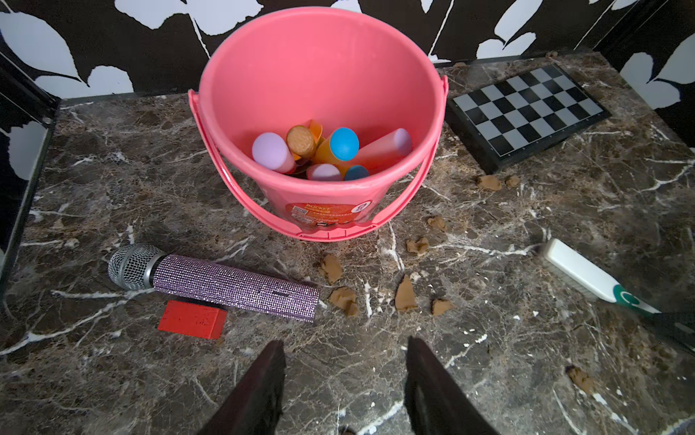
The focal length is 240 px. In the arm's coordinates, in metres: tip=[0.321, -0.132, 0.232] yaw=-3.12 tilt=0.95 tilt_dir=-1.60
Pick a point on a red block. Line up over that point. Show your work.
Red block: pixel (191, 319)
Going straight down, the gripper lands at: (327, 348)
Offset right in the picture ~ -0.147 m
Offset up in the picture ~ 0.025 m
Picture right, in the arm's axes = (cos(yaw), sin(yaw)) = (cos(-3.12), sin(-3.12)) = (-1.000, -0.022)
Picture up, in the arm's axes = (-sin(yaw), cos(yaw)) = (0.022, -1.000)
Move = offset right * picture right + offset up * picture up = -0.147 * (-1.000, -0.022) + 0.025 * (0.022, -1.000) = (0.148, -0.022) m
Goal = tip + move = (0.321, -0.132) + (0.148, -0.022) = (0.469, -0.154) m
Length of the move = sqrt(0.148**2 + (-0.022)**2) = 0.150 m
Already lined up (within 0.02 m)? 0.150 >= 0.02, so no
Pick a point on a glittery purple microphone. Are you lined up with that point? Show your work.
Glittery purple microphone: pixel (233, 282)
Going straight down, the gripper lands at: (327, 348)
Offset right in the picture ~ -0.107 m
Offset up in the picture ~ 0.061 m
Picture right, in the arm's axes = (cos(yaw), sin(yaw)) = (cos(-3.12), sin(-3.12)) = (-1.000, -0.022)
Picture up, in the arm's axes = (-sin(yaw), cos(yaw)) = (0.022, -1.000)
Move = offset right * picture right + offset up * picture up = -0.107 * (-1.000, -0.022) + 0.061 * (0.022, -1.000) = (0.108, -0.059) m
Goal = tip + move = (0.321, -0.132) + (0.108, -0.059) = (0.429, -0.191) m
Length of the move = sqrt(0.108**2 + (-0.059)**2) = 0.123 m
Lined up (within 0.02 m)? 0.123 >= 0.02, so no
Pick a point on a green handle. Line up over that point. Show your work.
Green handle: pixel (627, 296)
Going straight down, the gripper lands at: (327, 348)
Offset right in the picture ~ 0.380 m
Offset up in the picture ~ 0.055 m
Picture right, in the arm's axes = (cos(yaw), sin(yaw)) = (cos(-3.12), sin(-3.12)) = (-1.000, -0.022)
Picture up, in the arm's axes = (-sin(yaw), cos(yaw)) = (0.022, -1.000)
Move = offset right * picture right + offset up * picture up = 0.380 * (-1.000, -0.022) + 0.055 * (0.022, -1.000) = (-0.379, -0.063) m
Goal = tip + move = (0.321, -0.132) + (-0.379, -0.063) = (-0.058, -0.195) m
Length of the move = sqrt((-0.379)**2 + (-0.063)**2) = 0.384 m
Already lined up (within 0.02 m)? 0.384 >= 0.02, so no
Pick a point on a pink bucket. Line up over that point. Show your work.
Pink bucket: pixel (319, 75)
Going straight down, the gripper lands at: (327, 348)
Offset right in the picture ~ -0.020 m
Offset up in the picture ~ 0.276 m
Picture right, in the arm's axes = (cos(yaw), sin(yaw)) = (cos(-3.12), sin(-3.12)) = (-1.000, -0.022)
Picture up, in the arm's axes = (-sin(yaw), cos(yaw)) = (0.022, -1.000)
Move = offset right * picture right + offset up * picture up = -0.020 * (-1.000, -0.022) + 0.276 * (0.022, -1.000) = (0.026, -0.276) m
Goal = tip + move = (0.321, -0.132) + (0.026, -0.276) = (0.347, -0.408) m
Length of the move = sqrt(0.026**2 + (-0.276)**2) = 0.277 m
Already lined up (within 0.02 m)? 0.277 >= 0.02, so no
